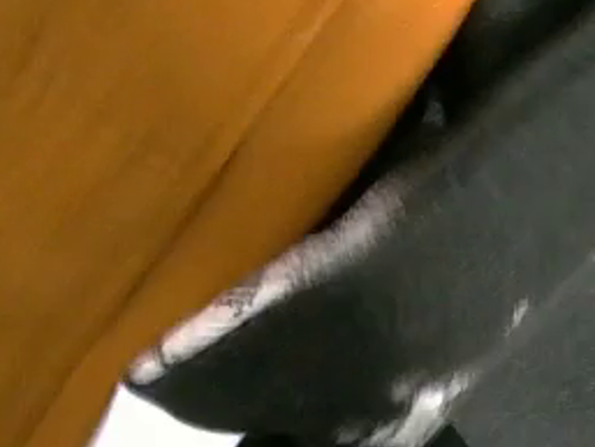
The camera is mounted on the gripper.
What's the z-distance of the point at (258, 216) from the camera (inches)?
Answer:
I'd estimate 4.7 in.
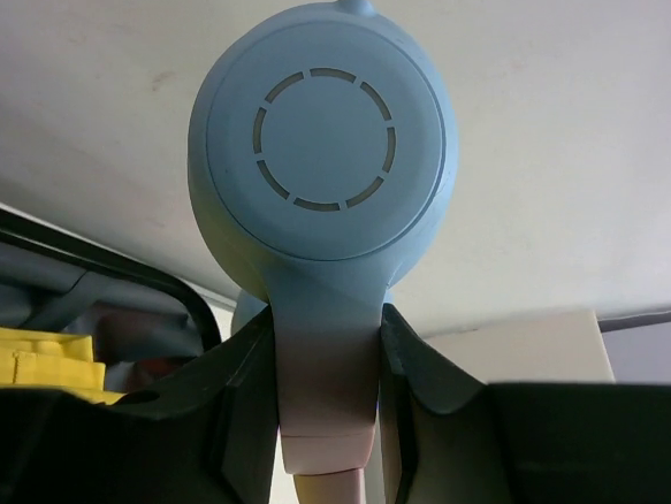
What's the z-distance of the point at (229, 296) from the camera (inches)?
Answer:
I'd estimate 27.3 in.
